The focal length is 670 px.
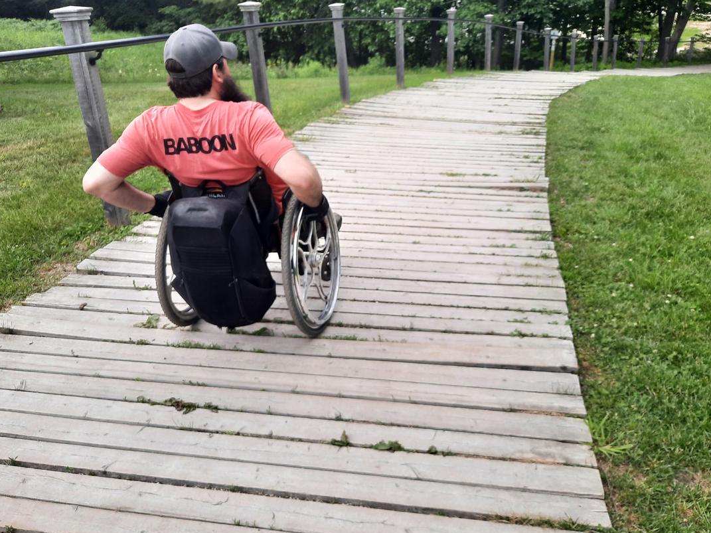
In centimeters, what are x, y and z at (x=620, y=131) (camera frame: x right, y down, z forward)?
(282, -143, 709)

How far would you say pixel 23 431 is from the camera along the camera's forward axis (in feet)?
8.17

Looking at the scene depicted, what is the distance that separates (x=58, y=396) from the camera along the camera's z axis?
8.88ft

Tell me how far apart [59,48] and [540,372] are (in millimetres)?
2582

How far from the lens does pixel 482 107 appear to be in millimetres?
8885

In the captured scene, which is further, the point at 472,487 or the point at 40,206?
the point at 40,206

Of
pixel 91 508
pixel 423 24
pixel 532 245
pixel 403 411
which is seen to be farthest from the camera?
pixel 423 24

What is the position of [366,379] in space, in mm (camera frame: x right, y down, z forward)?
(47, 470, 2790)

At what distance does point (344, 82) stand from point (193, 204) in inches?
258

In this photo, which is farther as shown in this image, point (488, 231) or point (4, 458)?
point (488, 231)

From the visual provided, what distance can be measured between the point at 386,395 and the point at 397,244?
1614 millimetres

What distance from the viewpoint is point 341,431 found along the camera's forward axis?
2.48 meters

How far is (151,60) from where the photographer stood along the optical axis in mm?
16272

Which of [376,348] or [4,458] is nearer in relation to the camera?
[4,458]

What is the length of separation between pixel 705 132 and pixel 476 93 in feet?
12.7

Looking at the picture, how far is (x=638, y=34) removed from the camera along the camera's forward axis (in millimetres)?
31425

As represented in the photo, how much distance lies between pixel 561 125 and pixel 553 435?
19.4ft

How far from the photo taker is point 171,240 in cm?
258

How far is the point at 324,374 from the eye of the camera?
2.83 meters

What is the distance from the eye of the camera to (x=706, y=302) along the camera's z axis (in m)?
3.36

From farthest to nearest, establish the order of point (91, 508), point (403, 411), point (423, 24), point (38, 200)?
point (423, 24), point (38, 200), point (403, 411), point (91, 508)

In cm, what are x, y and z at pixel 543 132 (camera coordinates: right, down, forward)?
(206, -147, 729)

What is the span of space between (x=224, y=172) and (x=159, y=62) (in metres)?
14.8
